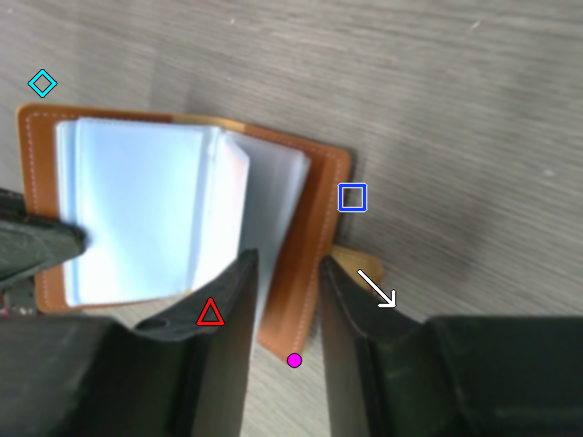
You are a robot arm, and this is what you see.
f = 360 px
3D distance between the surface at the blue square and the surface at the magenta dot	8.4 cm
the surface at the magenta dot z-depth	17.1 cm
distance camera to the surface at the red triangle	8.5 cm
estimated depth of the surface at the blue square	14.9 cm
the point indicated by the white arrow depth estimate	14.7 cm
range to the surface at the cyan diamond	27.5 cm
